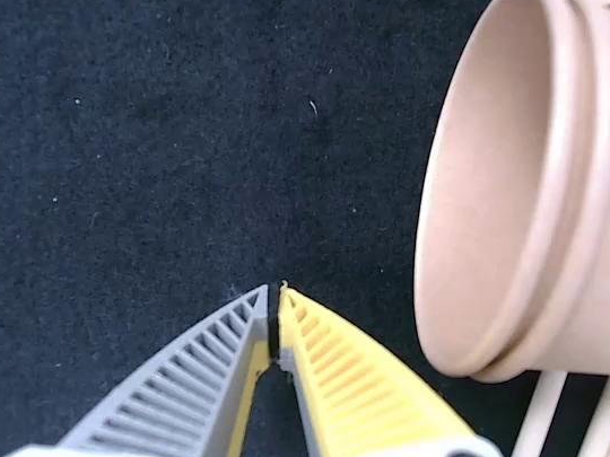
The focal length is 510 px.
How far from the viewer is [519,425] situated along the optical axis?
13.2cm

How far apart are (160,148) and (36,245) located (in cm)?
4.2

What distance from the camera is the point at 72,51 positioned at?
0.14 meters

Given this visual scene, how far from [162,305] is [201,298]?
11 mm

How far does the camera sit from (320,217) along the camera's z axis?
0.14 meters

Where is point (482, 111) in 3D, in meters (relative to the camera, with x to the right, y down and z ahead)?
(0.045, -0.029, 0.129)

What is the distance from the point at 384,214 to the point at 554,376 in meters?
0.06

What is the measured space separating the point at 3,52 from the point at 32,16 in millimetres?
13

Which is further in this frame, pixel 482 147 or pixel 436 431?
pixel 482 147

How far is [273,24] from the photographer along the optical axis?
0.14 metres

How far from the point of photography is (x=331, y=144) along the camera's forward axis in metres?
0.14

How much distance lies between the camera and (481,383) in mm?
133

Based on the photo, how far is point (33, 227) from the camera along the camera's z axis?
5.42 inches

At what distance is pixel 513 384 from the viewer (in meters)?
0.13

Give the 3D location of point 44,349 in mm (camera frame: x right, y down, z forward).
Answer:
(-68, 32, 135)

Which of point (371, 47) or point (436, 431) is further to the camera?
point (371, 47)

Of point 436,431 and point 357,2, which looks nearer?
point 436,431

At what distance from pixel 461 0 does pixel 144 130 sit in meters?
0.10

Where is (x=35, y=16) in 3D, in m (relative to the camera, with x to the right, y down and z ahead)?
(-0.076, -0.060, 0.143)

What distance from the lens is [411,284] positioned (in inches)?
5.31
